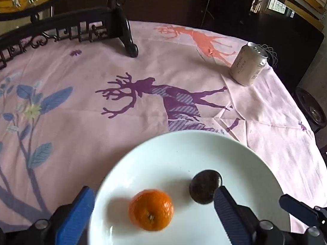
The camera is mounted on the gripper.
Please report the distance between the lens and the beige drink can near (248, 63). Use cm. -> Approximately 32.1 cm.
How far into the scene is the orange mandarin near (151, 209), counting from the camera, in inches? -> It's about 6.6 in away.
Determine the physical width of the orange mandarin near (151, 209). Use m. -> Something like 0.046 m.
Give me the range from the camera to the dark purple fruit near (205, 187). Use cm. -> Roughly 20.0 cm from the viewpoint.
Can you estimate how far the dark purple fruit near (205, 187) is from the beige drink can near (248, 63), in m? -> Roughly 0.282 m.
